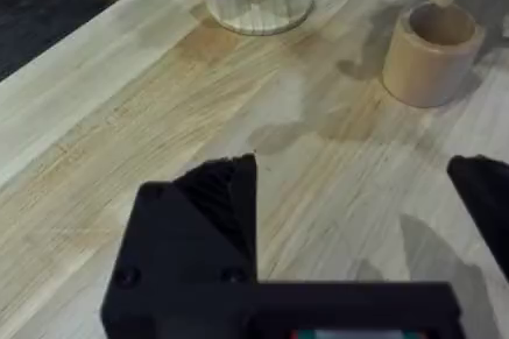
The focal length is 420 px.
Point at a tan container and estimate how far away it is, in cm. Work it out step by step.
Position in the image: (432, 51)
Edges: (408, 102), (451, 5)
Span in the image = sqrt((451 - 408)^2 + (102 - 5)^2) = 106 px
True span ≈ 7.4 cm
Depth = focal length * true span / span in the image = 420 * 7.4 / 106 = 29.3 cm
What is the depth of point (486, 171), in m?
0.157
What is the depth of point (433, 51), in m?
0.277
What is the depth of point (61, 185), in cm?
29.3
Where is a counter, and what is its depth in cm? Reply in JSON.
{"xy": [98, 153], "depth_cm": 30.8}
